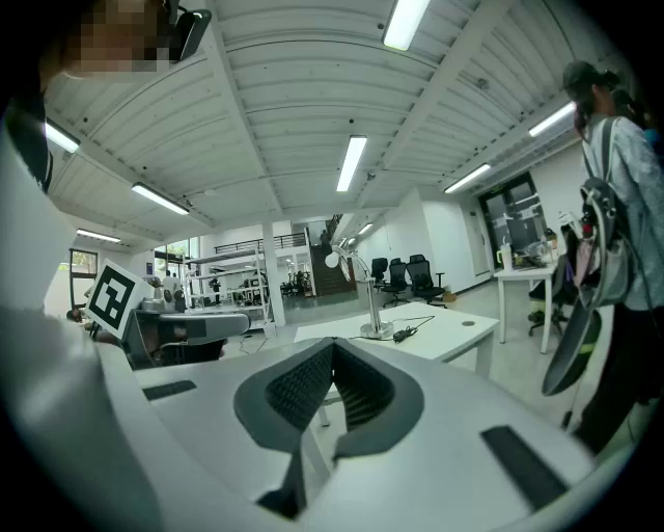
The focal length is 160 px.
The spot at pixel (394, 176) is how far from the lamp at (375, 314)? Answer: Approx. 3.30 metres
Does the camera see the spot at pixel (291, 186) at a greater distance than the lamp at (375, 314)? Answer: Yes
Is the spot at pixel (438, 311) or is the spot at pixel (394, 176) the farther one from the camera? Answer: The spot at pixel (394, 176)
